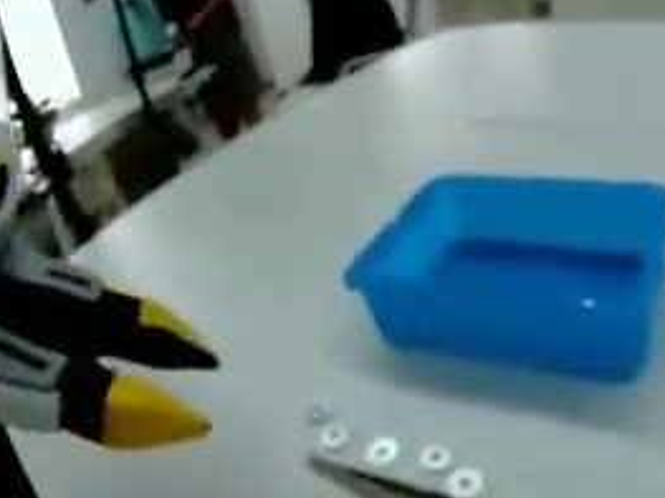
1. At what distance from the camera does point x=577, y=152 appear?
It's about 46.0 centimeters away.
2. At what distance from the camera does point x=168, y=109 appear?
It's about 225.5 centimeters away.
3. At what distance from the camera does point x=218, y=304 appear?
It's about 45.2 centimeters away.
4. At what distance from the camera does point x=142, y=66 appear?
It's about 172.4 centimeters away.
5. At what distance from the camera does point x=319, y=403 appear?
It's about 31.0 centimeters away.
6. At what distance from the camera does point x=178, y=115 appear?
It's about 231.5 centimeters away.
